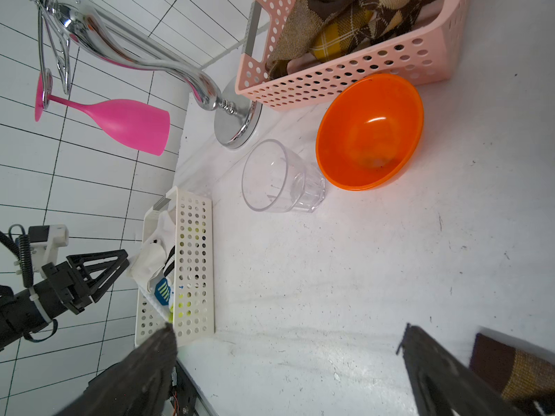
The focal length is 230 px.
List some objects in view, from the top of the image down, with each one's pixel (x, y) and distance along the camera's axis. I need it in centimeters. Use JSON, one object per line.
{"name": "brown plaid cloth", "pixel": [328, 29], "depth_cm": 30.4}
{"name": "pink plastic basket", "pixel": [429, 53], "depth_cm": 20.2}
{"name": "orange plastic bowl", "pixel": [366, 136], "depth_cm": 27.6}
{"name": "white plastic basket", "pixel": [193, 319], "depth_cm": 43.0}

